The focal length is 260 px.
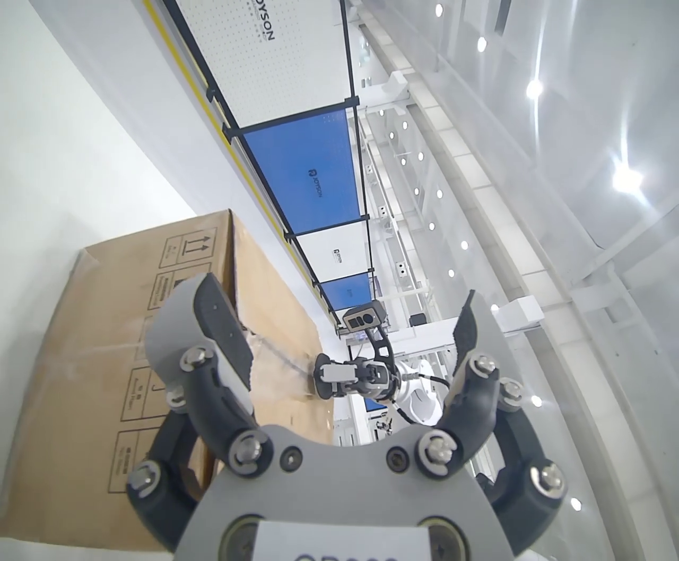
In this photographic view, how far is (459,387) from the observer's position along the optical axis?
0.08 meters

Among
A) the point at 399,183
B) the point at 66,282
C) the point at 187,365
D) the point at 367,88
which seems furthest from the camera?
the point at 399,183

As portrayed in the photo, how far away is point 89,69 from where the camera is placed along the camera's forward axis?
2.958 feet

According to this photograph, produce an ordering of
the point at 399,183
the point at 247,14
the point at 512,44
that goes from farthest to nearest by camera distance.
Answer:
the point at 399,183
the point at 512,44
the point at 247,14

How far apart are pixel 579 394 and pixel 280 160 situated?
18.919 ft

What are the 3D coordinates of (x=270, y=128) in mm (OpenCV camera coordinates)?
(-647, -1310, 2133)

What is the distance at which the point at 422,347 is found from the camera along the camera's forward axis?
5.70 m

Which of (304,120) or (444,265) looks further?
(444,265)

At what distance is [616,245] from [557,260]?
3.729 feet

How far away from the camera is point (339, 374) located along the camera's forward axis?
34.1cm

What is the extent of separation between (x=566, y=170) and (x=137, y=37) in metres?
5.66

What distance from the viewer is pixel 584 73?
3.19m

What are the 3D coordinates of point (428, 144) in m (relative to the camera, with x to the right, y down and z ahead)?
(2.268, -3.713, 6.797)

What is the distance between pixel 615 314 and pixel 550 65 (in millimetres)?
4218

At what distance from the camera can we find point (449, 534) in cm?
4.8

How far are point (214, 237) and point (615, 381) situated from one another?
6147 millimetres

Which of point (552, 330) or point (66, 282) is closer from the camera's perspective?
point (66, 282)

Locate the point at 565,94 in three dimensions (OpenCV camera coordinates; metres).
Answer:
(3.471, -2.941, 3.644)

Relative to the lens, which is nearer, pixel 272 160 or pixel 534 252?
pixel 272 160

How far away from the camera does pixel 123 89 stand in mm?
1078

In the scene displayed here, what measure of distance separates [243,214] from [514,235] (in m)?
5.37

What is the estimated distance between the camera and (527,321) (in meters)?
4.57

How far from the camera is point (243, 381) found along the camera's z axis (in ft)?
0.30
